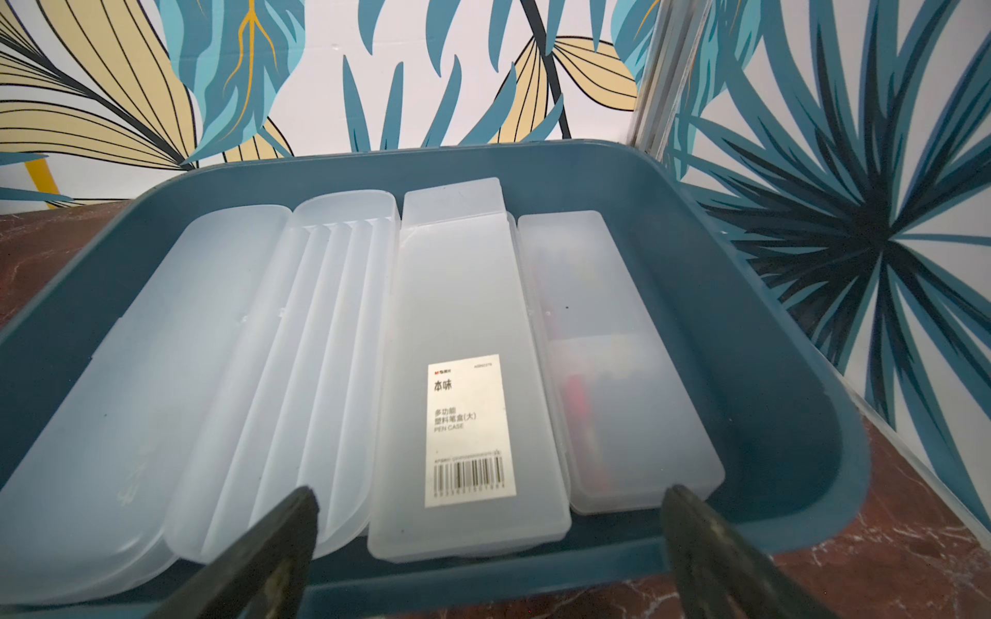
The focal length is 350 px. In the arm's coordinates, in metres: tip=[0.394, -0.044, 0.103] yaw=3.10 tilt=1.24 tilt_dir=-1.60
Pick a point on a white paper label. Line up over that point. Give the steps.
White paper label: pixel (469, 456)
Where the gripper would land: (489, 534)
Error right in the picture ≈ -0.008 m
Error up in the picture ≈ 0.024 m
Picture right, in the arm's axes = (cos(yaw), sin(yaw)) = (cos(3.10), sin(3.10)) = (-0.999, 0.042)
Picture up, in the arm's axes = (-sin(yaw), cos(yaw)) = (-0.042, -0.999)
Move = error right × picture right + error up × picture up = -0.008 × (-0.999, 0.042) + 0.024 × (-0.042, -0.999) = (0.007, -0.024) m
New position = tip + move = (0.394, -0.044) + (0.007, -0.024) = (0.401, -0.068) m
Distance to move = √(0.007² + (-0.024)²) = 0.025 m
Lined up before moving (within 0.02 m)? 0.025 ≥ 0.02, so no
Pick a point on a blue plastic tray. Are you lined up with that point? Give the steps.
Blue plastic tray: pixel (779, 416)
Where the gripper would land: (489, 534)
Error right in the picture ≈ 0.122 m
Error up in the picture ≈ 0.043 m
Picture right, in the arm's axes = (cos(yaw), sin(yaw)) = (cos(3.10), sin(3.10)) = (-0.999, 0.042)
Picture up, in the arm's axes = (-sin(yaw), cos(yaw)) = (-0.042, -0.999)
Move = error right × picture right + error up × picture up = 0.122 × (-0.999, 0.042) + 0.043 × (-0.042, -0.999) = (-0.124, -0.038) m
New position = tip + move = (0.394, -0.044) + (-0.124, -0.038) = (0.270, -0.082) m
Distance to move = √((-0.124)² + (-0.038)²) = 0.130 m
Lined up (within 0.02 m)? 0.130 ≥ 0.02, so no
